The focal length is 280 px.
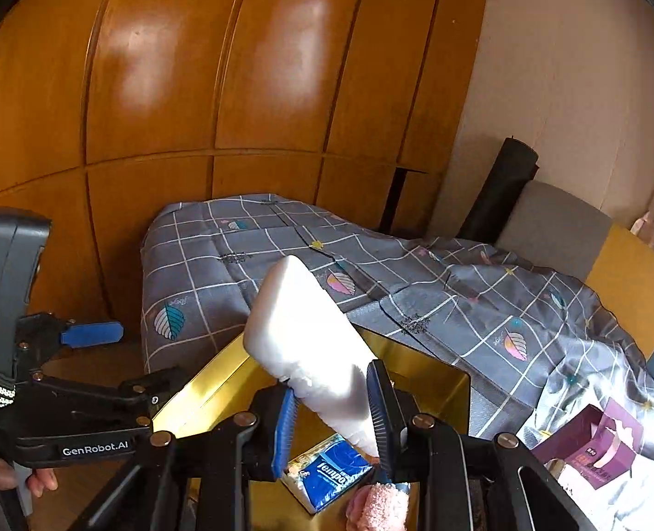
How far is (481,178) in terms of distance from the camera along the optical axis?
1199 mm

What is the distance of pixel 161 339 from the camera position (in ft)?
1.108

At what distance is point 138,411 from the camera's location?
0.327 ft

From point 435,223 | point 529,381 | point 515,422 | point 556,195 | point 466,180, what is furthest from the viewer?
point 435,223

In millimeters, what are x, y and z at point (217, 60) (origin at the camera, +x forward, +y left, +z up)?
(585, 298, 572)

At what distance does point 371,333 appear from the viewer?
0.352 metres

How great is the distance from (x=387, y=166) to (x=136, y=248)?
38.91 inches

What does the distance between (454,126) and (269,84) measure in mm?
979

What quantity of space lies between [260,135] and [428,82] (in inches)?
30.88

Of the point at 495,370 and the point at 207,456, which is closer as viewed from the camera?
the point at 207,456

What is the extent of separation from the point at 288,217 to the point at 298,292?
27.40 inches

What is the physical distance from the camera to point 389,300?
0.491 metres

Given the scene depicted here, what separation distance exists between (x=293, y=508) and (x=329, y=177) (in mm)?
988

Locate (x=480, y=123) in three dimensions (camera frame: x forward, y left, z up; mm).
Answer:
(1138, -751, 729)

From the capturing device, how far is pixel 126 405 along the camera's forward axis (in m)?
0.099

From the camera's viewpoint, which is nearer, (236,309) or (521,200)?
(236,309)

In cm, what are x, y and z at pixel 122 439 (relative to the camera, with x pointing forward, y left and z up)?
(8.1, 9.0, -7.2)

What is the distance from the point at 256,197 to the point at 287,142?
0.671 ft

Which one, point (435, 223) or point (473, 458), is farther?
point (435, 223)

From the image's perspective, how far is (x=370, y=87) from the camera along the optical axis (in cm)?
88.0

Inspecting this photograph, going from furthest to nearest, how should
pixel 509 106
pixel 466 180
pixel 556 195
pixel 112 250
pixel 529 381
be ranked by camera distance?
pixel 466 180 → pixel 509 106 → pixel 556 195 → pixel 112 250 → pixel 529 381

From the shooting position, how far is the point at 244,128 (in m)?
0.748

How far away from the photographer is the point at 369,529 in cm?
14.9
